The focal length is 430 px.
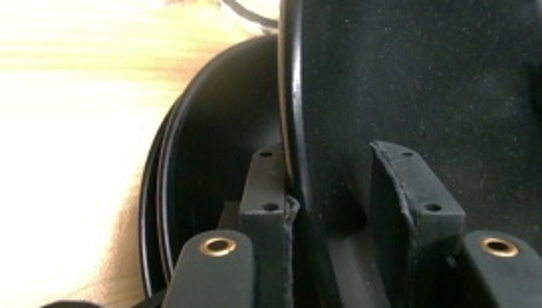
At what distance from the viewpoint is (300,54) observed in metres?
0.089

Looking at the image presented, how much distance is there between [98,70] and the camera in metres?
0.177

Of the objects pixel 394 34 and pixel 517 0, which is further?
pixel 517 0

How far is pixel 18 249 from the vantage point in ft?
0.406

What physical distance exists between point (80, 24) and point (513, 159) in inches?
7.78

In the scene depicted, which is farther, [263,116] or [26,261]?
[263,116]

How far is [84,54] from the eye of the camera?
0.178 m

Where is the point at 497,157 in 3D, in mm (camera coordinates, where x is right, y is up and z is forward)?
(98, -2, 181)

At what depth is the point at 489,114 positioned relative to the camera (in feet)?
0.592

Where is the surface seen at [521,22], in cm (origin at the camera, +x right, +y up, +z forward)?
(11.7, 6.1, 19.5)

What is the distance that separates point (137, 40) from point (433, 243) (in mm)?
168

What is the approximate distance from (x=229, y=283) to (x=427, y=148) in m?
0.117

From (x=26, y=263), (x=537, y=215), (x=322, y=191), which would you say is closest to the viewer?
(x=322, y=191)

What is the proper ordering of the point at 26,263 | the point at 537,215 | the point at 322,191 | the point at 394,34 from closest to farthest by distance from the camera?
the point at 322,191 → the point at 26,263 → the point at 394,34 → the point at 537,215

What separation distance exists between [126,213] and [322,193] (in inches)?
3.08

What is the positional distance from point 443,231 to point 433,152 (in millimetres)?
94

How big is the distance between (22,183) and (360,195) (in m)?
0.102

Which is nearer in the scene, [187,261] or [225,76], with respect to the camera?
[187,261]

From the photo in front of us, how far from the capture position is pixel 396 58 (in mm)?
145

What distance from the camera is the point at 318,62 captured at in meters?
0.102

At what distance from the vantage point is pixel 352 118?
0.116 m

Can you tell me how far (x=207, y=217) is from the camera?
0.375 feet

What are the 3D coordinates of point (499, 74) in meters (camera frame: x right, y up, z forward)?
(0.101, 0.035, 0.186)
